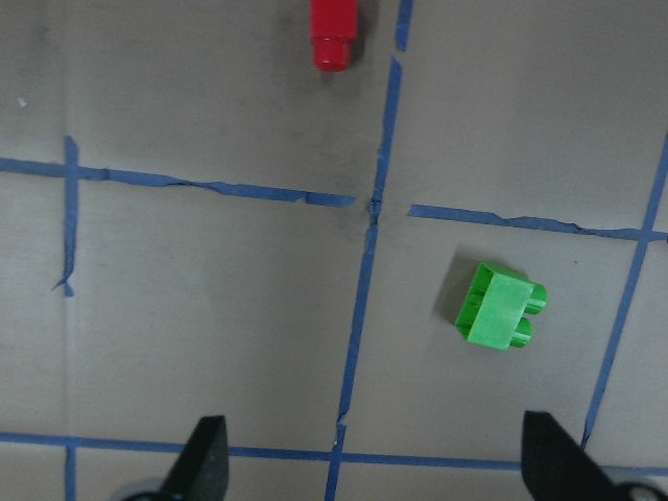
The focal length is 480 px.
For a straight-on approach to the red block at column 334, row 26, what lateral and vertical repositioning does the gripper need first?

Left by 1.4 cm, then up by 19.5 cm.

how far ahead of the gripper tips is the red block at column 334, row 26 along its axis

Around 18.8 cm.

The green block at column 500, row 305, relative to the gripper: left side or right side?

Right.

How far back from the lens is the green block at column 500, row 305?

Around 39.1 cm.

